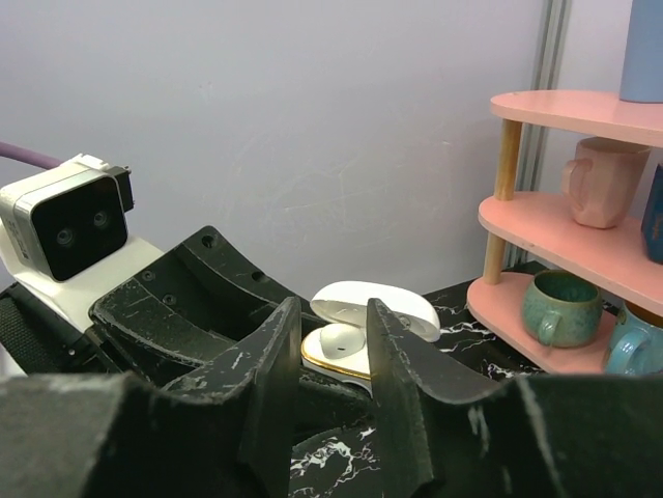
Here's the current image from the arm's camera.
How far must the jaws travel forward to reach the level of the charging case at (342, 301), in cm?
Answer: About 0.6 cm
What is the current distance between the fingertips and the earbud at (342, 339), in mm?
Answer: About 18 mm
